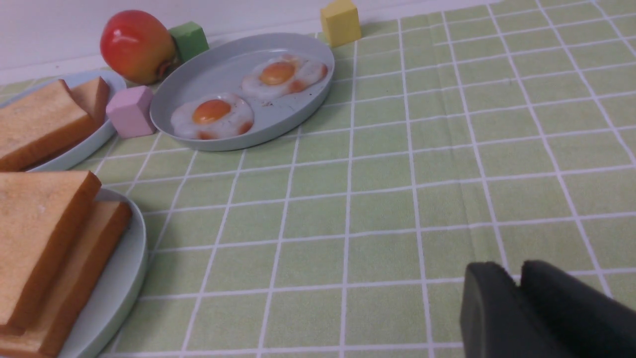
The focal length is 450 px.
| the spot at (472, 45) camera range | 44.2cm |
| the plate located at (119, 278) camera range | 31.5cm |
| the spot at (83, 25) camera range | 60.0cm |
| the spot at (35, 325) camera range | 27.9cm |
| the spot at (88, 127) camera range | 42.8cm |
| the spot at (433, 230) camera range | 29.4cm |
